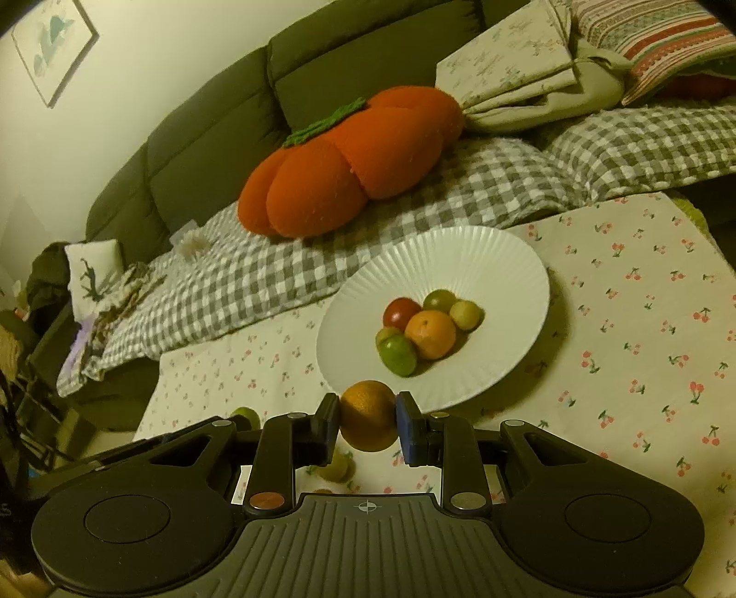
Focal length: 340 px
Input: What is the Euclidean distance between the white plate at (484, 264) and the orange at (430, 329)? A rough figure will do. Write numbers in words.
Output: Nine centimetres
Input: For the orange at (430, 329), is its width over 7 centimetres? Answer yes or no.
Output: No
Input: Can you tell me whether the white plate or the yellow-green fruit at (336, 474) is closer to the camera?
Output: The yellow-green fruit
